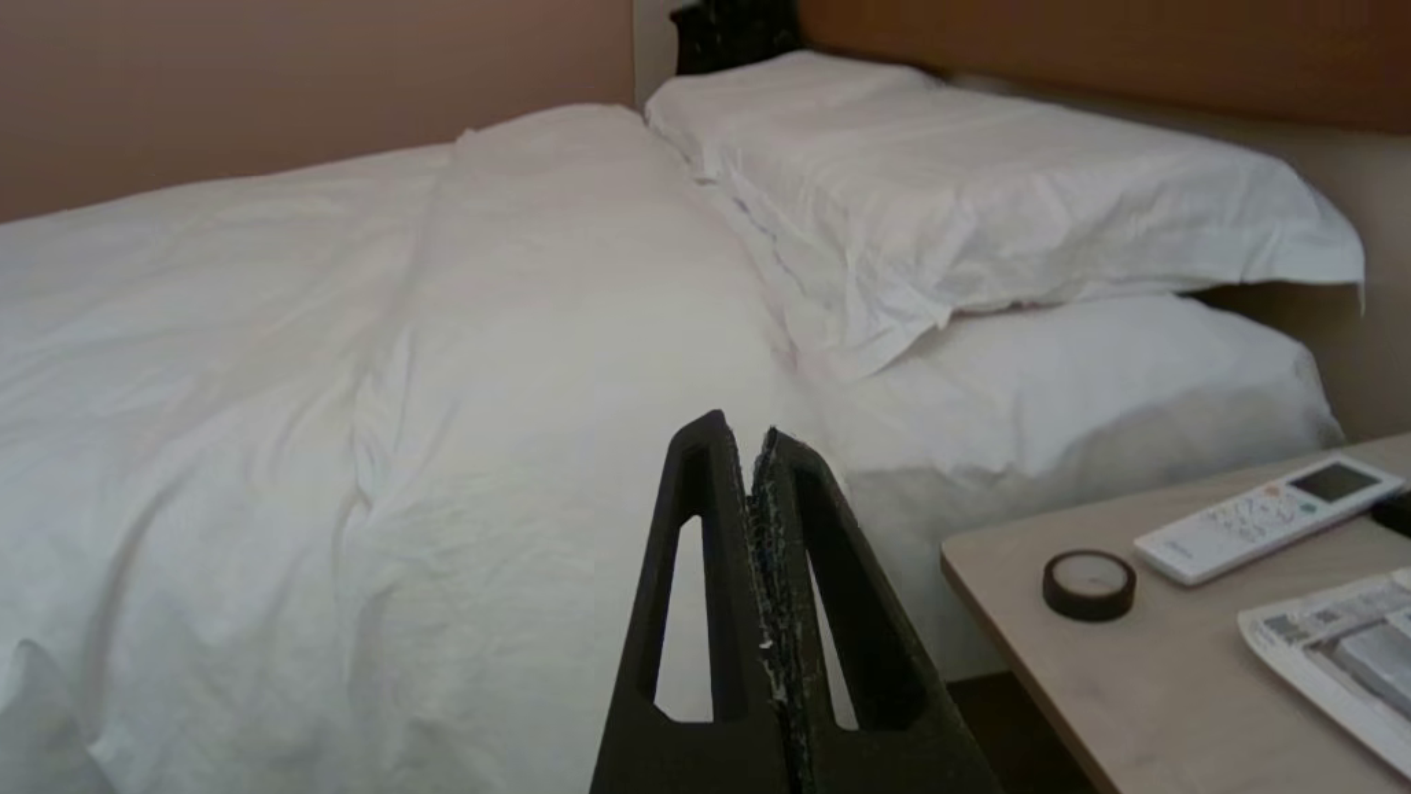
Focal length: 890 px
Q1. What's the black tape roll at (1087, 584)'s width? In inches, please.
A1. 2.2

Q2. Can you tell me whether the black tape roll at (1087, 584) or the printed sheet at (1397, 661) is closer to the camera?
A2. printed sheet

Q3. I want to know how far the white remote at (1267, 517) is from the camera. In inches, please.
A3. 23.6

